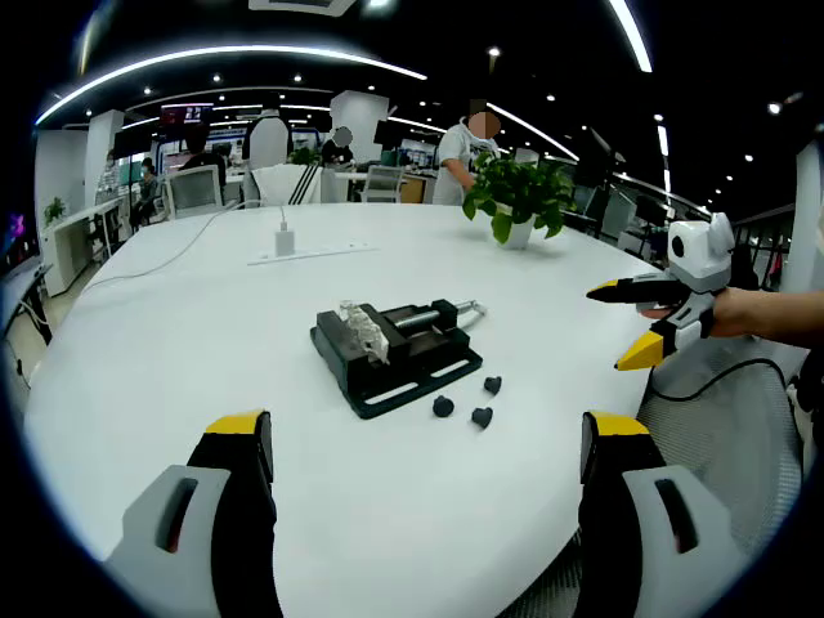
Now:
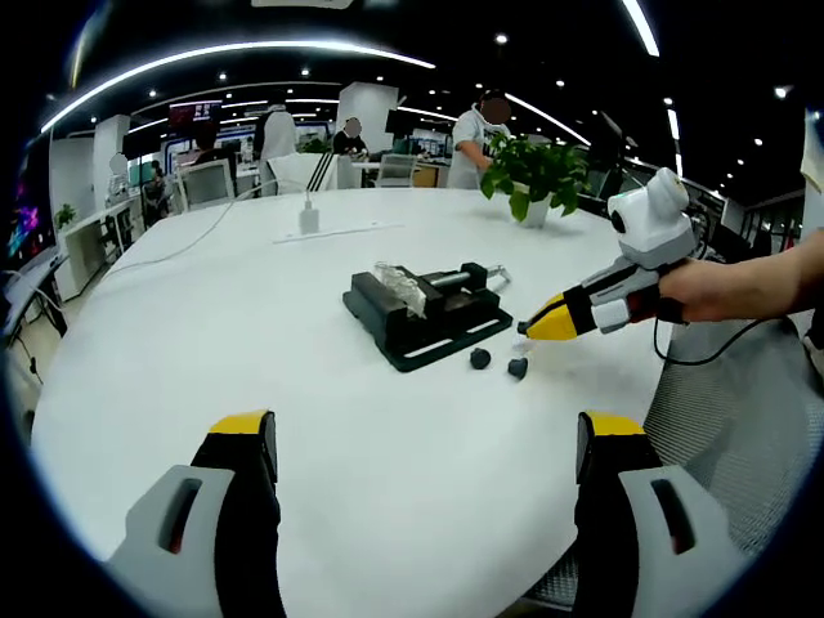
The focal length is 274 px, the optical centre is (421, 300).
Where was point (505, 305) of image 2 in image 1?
[475, 345]
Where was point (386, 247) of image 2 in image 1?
[362, 273]
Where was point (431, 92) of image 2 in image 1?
[422, 103]
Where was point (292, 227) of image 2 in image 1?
[269, 247]
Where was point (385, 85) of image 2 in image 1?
[376, 95]
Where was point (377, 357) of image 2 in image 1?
[340, 401]
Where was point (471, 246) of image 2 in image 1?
[449, 270]
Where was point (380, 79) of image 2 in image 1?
[371, 88]
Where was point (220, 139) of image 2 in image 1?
[211, 142]
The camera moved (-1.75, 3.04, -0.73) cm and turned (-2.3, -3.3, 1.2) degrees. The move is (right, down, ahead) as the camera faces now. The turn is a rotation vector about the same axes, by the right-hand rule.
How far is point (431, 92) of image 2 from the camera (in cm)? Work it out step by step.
In image 1: (422, 103)
Lens distortion: too large to triangulate
Depth by eye ≈ 491.1 cm
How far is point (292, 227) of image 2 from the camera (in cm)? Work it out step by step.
In image 1: (269, 247)
Lens distortion: too large to triangulate
Depth by eye ≈ 55.2 cm
